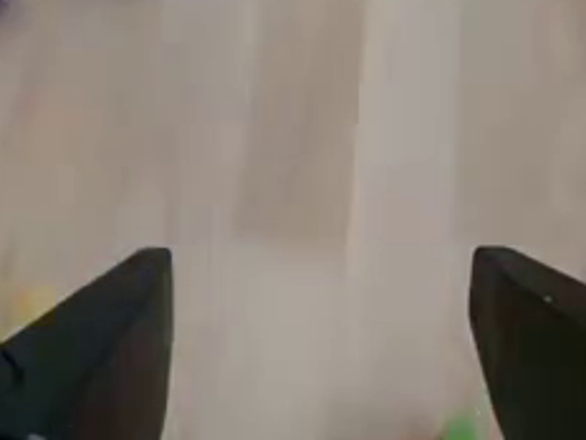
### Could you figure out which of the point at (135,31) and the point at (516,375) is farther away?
point at (135,31)

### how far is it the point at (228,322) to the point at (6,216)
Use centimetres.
9.2

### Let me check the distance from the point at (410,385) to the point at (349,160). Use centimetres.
9.4

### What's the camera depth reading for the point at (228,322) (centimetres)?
31.3

